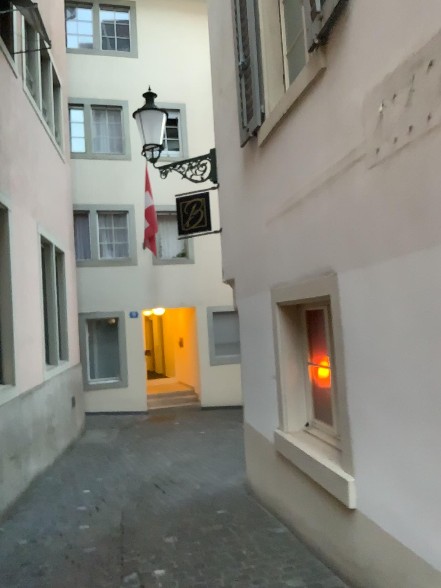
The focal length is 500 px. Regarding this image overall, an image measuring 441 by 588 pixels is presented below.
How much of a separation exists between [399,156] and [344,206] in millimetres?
601

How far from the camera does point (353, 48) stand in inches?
101

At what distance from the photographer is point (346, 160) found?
270 centimetres

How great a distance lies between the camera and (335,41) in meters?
2.82

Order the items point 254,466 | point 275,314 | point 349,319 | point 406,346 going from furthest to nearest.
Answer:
point 254,466 > point 275,314 > point 349,319 > point 406,346

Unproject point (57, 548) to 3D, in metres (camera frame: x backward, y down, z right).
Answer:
(-3.94, 2.08, -1.29)

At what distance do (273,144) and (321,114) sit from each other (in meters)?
1.00

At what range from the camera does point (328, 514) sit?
3129 mm

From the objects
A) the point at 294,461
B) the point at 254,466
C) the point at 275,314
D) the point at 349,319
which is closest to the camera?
the point at 349,319

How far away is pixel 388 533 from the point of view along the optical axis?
244 cm

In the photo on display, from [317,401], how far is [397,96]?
7.84ft

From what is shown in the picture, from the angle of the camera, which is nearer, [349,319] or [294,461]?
[349,319]

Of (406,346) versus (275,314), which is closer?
(406,346)

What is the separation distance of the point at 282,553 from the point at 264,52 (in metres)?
3.92

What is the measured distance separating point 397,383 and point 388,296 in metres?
0.41

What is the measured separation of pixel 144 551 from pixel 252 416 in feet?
5.06

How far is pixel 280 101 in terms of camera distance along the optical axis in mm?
3779

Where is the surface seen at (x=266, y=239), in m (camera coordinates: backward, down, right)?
(-4.23, -0.42, 0.40)

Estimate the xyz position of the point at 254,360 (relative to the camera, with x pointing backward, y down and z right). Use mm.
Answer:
(-4672, 689, 334)

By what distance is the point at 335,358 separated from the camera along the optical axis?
118 inches

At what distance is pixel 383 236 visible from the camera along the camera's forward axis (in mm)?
2383

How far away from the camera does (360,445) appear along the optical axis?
2695 millimetres
